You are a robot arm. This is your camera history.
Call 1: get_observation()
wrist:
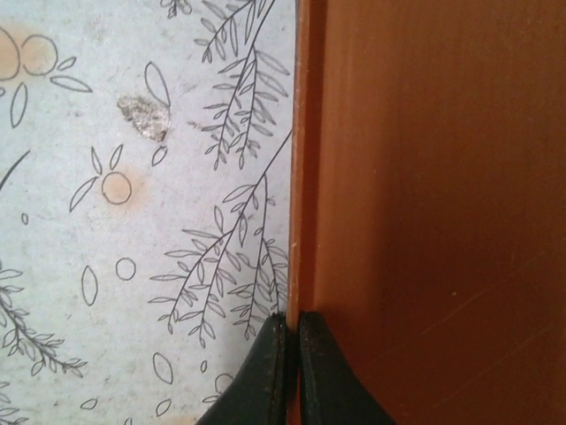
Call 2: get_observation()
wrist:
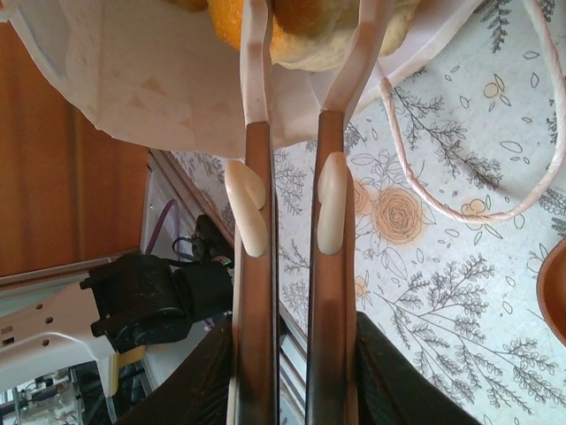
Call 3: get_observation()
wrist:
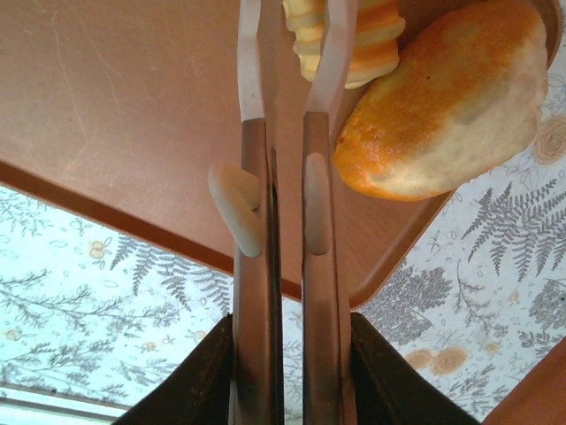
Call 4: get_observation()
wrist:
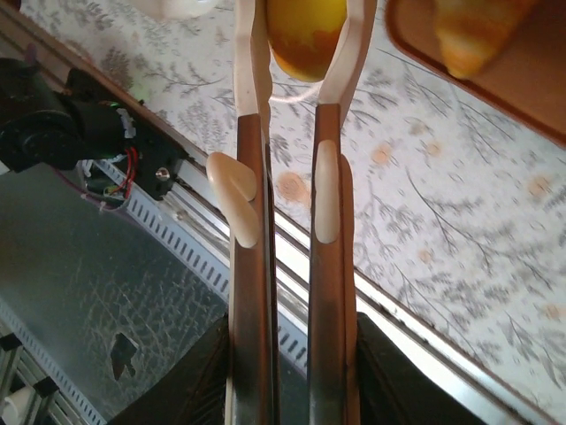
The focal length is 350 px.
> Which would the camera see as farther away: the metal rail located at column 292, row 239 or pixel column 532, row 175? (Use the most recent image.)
The metal rail located at column 292, row 239
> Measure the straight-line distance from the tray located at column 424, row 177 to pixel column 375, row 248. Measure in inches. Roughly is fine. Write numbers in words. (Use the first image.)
One inch
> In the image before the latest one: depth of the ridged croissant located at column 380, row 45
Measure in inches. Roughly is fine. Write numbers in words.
Seven inches
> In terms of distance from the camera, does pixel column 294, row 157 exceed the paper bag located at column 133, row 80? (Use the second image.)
Yes
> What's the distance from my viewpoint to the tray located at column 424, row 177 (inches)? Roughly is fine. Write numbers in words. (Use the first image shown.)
Four inches
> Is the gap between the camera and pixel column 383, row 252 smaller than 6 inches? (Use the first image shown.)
Yes
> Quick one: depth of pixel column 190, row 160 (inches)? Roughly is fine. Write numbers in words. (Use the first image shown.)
Four inches
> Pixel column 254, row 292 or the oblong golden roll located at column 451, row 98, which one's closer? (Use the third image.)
Pixel column 254, row 292
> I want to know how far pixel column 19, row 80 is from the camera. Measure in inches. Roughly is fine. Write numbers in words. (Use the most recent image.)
Eleven inches
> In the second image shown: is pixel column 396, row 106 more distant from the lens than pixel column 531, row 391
Yes
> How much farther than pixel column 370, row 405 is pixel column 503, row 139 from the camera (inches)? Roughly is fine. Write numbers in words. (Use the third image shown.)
Five inches
